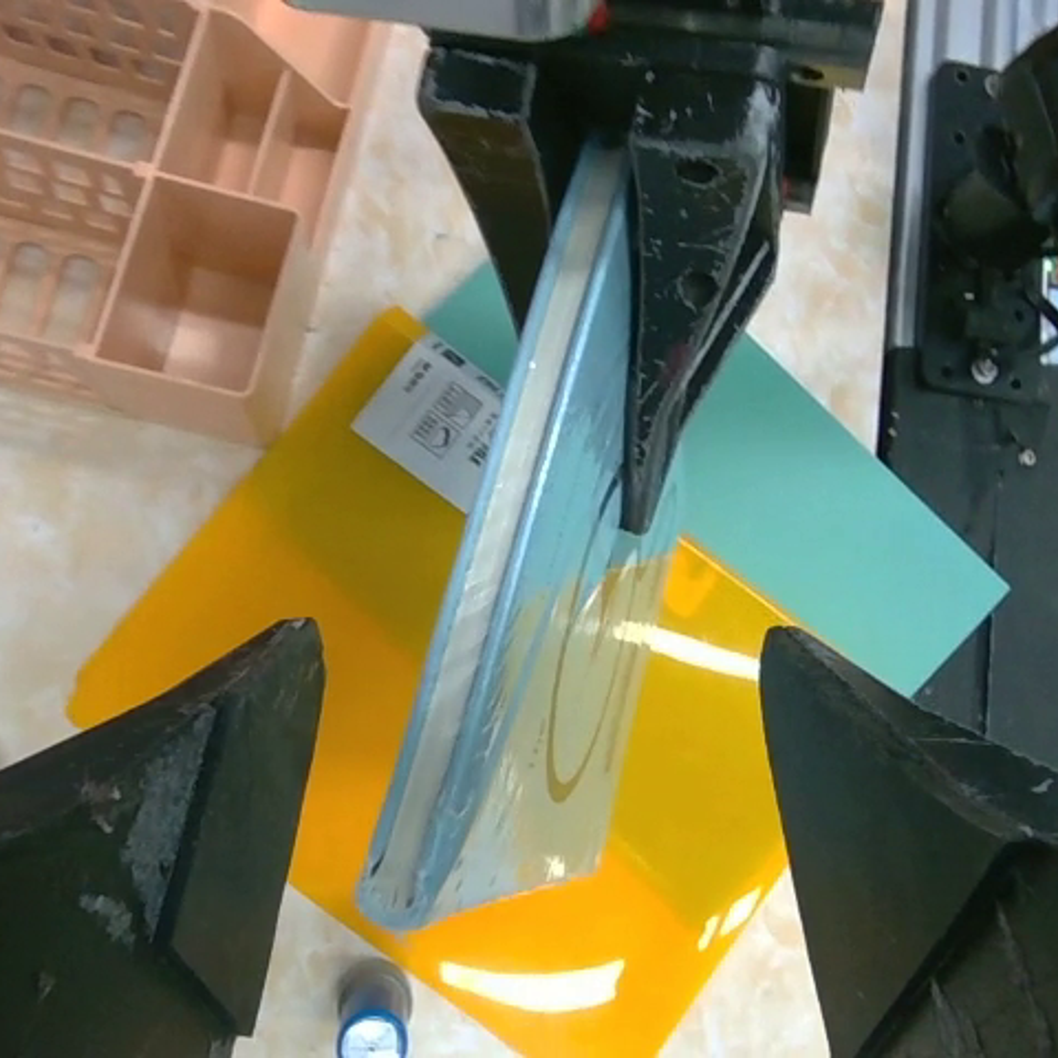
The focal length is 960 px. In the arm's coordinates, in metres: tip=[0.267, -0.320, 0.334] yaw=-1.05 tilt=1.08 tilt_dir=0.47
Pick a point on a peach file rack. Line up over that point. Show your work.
Peach file rack: at (1, 188)
Going straight down, the gripper lands at: (525, 659)
Offset right in the picture ≈ -0.217 m
Offset up in the picture ≈ 0.226 m
Picture right, in the arm's axes = (cos(yaw), sin(yaw)) = (cos(-1.05), sin(-1.05)) = (0.498, -0.867)
Picture up, in the arm's axes = (-sin(yaw), cos(yaw)) = (0.867, 0.498)
Move = offset right × picture right + offset up × picture up = -0.217 × (0.498, -0.867) + 0.226 × (0.867, 0.498) = (0.088, 0.301) m
Target = tip + move = (0.267, -0.320) + (0.088, 0.301) = (0.355, -0.019) m
Distance to move = √(0.088² + 0.301²) = 0.314 m
Lined up before the move (within 0.02 m)? 0.314 ≥ 0.02, so no
